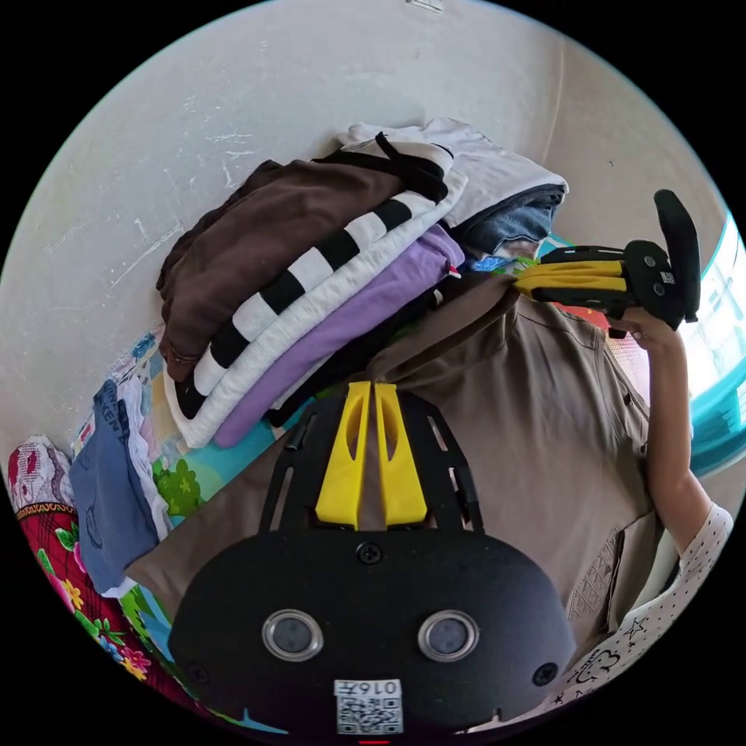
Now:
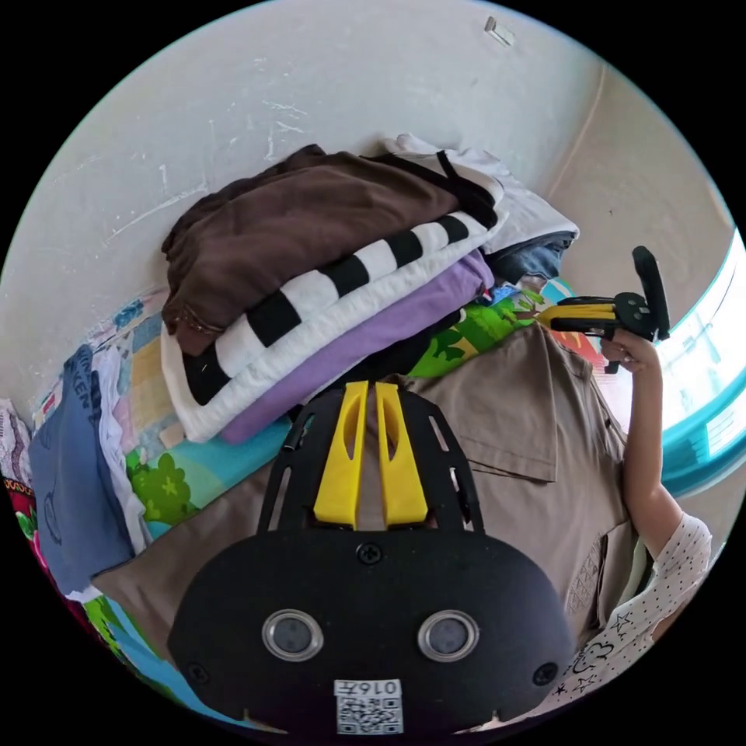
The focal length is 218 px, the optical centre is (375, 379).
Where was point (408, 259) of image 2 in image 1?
[347, 258]
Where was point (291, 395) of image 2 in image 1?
[261, 403]
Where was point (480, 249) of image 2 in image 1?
[441, 223]
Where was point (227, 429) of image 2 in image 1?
[216, 435]
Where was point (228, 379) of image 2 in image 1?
[205, 397]
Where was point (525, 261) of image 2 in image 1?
[500, 226]
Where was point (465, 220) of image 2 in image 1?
[408, 200]
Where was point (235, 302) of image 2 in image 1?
[198, 336]
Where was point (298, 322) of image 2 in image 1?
[247, 342]
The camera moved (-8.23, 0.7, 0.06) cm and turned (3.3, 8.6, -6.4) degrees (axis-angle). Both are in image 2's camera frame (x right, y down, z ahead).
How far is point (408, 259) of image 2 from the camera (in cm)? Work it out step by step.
Same point in image 1: (347, 258)
Lens distortion: too large to triangulate
Estimated depth ≈ 20.2 cm
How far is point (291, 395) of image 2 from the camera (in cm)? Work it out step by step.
Same point in image 1: (261, 403)
Lens distortion: too large to triangulate
Estimated depth ≈ 20.0 cm
